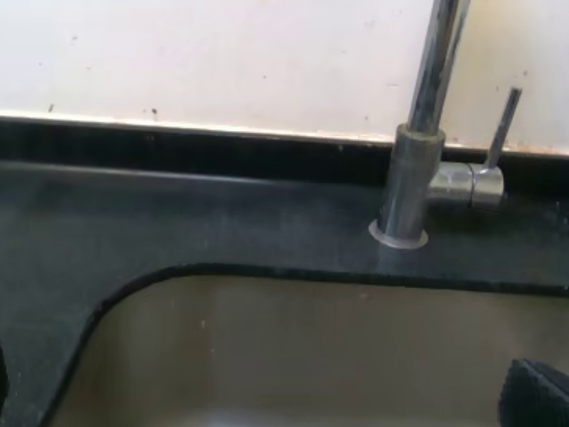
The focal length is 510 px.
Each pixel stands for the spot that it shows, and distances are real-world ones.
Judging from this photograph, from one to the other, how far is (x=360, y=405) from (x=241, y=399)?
0.086 metres

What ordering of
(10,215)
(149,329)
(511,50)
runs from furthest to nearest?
(511,50) > (10,215) > (149,329)

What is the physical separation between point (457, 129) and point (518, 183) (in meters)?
0.082

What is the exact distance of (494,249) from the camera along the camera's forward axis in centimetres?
42.9

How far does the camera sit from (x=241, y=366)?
339 mm

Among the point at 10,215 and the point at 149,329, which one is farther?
the point at 10,215

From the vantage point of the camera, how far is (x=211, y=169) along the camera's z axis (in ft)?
1.590

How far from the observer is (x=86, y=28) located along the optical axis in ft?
1.419

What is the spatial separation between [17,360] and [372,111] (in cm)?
35.2

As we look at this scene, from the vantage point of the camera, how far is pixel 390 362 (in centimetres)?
37.4

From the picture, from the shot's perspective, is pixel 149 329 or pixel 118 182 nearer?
pixel 149 329

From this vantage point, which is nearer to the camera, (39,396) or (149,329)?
(39,396)

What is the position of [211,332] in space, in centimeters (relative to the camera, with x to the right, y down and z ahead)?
(-4.7, 7.5, 32.6)

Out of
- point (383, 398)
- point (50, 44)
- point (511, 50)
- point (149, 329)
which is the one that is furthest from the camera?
point (511, 50)

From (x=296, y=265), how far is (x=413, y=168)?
0.114m

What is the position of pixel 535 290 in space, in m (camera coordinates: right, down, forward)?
(0.185, 0.056, 0.392)

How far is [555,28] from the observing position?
45.8 cm

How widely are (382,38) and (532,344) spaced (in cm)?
27.3

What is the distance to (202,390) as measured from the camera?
33.1cm

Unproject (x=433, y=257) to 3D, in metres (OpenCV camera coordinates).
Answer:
(0.116, 0.034, 0.408)

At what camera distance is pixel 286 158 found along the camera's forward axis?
48.2cm

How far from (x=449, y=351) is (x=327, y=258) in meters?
0.110

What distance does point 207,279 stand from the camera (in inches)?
14.19
